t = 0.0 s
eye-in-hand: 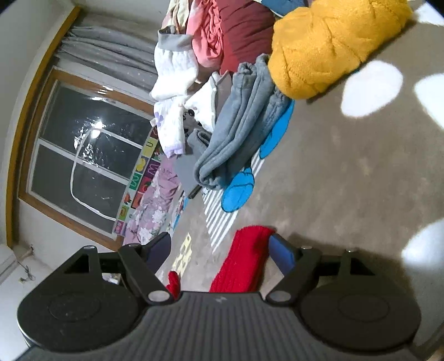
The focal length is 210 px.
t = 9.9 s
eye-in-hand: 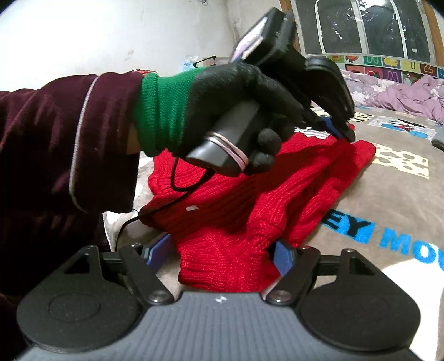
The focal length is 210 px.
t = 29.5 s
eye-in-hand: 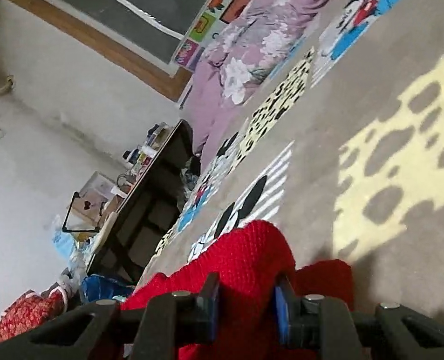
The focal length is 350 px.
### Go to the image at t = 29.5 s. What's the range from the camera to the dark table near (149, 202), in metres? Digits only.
2.341

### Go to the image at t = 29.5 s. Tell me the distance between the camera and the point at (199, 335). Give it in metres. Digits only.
0.093

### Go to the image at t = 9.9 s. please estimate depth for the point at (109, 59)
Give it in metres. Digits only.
1.363

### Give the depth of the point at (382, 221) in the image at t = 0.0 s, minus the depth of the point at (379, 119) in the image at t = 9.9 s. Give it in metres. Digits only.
-0.562

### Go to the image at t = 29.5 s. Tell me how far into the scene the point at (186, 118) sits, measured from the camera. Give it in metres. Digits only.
2.036

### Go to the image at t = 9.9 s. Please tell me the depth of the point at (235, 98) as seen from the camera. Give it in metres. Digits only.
0.151

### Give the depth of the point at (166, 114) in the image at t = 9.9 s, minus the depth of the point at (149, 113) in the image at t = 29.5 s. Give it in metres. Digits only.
-1.945

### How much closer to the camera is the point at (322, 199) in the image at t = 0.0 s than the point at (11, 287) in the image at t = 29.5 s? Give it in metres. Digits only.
1.429

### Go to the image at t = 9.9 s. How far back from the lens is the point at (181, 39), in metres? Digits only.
1.681

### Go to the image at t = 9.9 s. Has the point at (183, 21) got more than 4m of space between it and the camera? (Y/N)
N

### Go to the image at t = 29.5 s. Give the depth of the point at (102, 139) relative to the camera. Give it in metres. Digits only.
2.344

